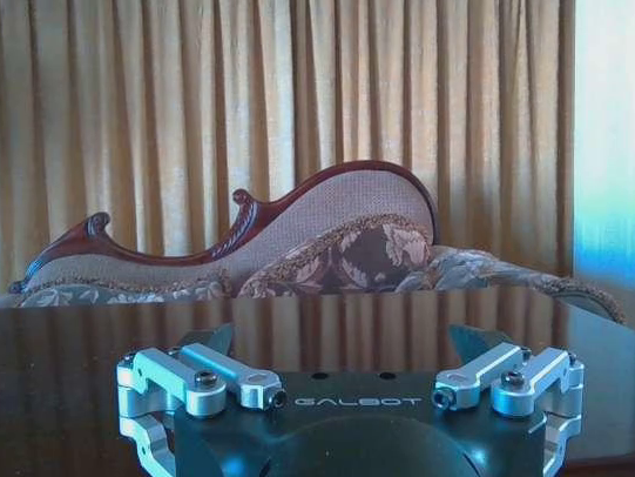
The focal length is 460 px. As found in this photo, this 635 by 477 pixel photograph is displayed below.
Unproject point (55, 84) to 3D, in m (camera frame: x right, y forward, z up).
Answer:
(-1.286, 2.229, 0.760)

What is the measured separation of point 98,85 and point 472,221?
2073mm

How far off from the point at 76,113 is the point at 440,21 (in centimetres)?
193.4

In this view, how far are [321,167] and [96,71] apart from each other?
121.1 cm

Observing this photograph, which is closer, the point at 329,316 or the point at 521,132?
the point at 329,316

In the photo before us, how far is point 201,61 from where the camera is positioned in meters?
2.280

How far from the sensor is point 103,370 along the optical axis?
0.430m

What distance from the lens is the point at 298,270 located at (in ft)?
5.308

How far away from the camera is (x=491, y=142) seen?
2481 mm

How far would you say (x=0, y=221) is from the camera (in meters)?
2.277

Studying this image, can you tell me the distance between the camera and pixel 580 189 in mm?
2088

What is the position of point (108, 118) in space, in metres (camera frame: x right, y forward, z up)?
(-1.039, 2.268, 0.601)

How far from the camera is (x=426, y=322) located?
1.832ft

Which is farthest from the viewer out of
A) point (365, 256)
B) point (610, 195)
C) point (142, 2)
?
point (142, 2)

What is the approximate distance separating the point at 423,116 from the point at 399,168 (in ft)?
2.279

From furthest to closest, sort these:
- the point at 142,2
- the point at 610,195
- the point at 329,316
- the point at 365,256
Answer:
the point at 142,2, the point at 610,195, the point at 365,256, the point at 329,316

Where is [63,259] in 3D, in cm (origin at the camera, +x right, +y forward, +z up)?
(-97.3, 176.2, -7.9)

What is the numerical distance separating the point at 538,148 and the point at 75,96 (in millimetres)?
2445

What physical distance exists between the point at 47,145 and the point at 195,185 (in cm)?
74.6

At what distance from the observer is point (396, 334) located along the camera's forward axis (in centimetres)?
52.0

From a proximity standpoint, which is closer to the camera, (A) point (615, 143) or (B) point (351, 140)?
(A) point (615, 143)

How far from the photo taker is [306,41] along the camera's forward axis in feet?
7.695

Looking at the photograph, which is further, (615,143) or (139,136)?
(139,136)
